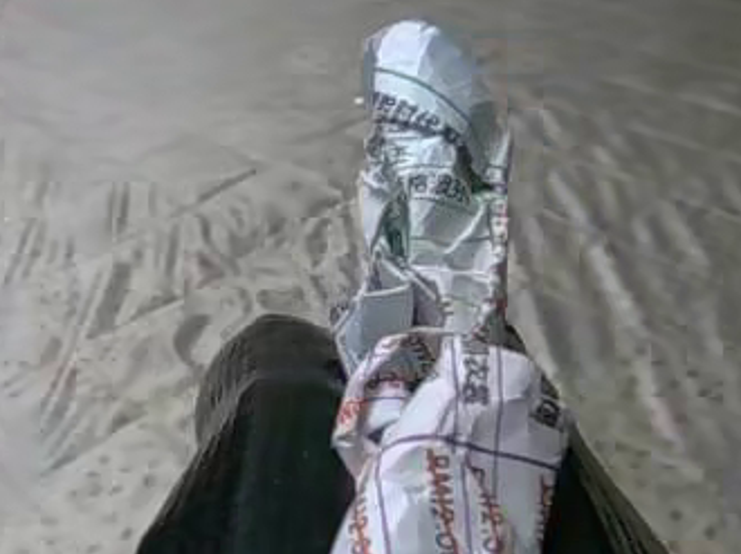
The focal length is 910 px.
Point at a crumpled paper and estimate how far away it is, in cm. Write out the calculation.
Position in the image: (427, 512)
Edges: (337, 422), (565, 448)
Span in pixels = √((565 - 337)² + (448 - 422)²) = 229 px
Physical span ≈ 1.6 cm
Distance = focal length · physical span / span in pixels = 910 · 1.6 / 229 = 6.4 cm
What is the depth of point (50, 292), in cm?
70.6
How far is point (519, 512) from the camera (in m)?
0.062
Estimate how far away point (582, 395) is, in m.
0.591
